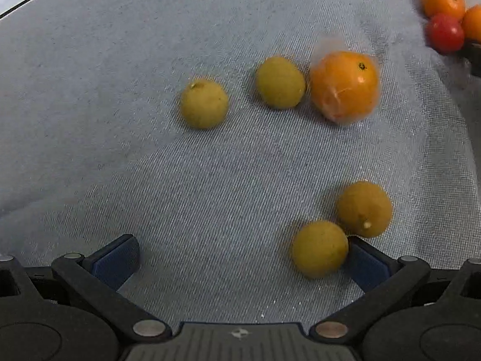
<question>How much jaw opening does the yellow fruit at (319,248) require (cm)?</question>
<answer>3 cm</answer>
<question>The red tomato at (444,33) and the orange at (345,86): which of them is farther from the lens?</question>
<answer>the red tomato</answer>
<question>How long would a straight line from the orange at (345,86) to the red tomato at (444,33) be (cm)?</question>
<answer>12 cm</answer>
